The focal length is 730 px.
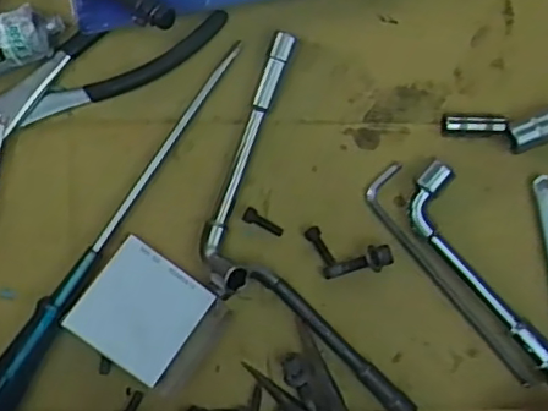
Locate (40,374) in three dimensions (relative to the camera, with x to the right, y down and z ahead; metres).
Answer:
(-0.143, 0.104, 0.444)

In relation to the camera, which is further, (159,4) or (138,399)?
(138,399)

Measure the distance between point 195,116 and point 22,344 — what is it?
17.0 centimetres

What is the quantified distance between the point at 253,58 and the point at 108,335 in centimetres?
18.6

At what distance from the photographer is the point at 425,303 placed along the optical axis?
1.502 feet

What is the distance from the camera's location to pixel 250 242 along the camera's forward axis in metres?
0.451

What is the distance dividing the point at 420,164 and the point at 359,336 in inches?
4.54

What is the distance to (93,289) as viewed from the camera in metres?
0.424

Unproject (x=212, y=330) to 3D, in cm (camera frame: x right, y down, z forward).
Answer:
(-3.7, 7.5, 43.7)

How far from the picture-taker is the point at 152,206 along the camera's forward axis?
0.442m

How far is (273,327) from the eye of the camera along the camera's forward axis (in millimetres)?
450

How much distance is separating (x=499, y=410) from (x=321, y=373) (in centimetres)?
11.9

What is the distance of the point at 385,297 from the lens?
451 millimetres

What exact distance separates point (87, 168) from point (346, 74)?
169mm

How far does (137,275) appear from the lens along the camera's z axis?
0.430 meters

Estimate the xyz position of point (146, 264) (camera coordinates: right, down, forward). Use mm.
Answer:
(-76, 35, 431)

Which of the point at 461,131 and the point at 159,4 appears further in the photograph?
the point at 461,131

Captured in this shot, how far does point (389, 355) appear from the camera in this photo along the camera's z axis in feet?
1.518

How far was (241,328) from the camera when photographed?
452 mm

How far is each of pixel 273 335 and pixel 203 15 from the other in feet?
0.656
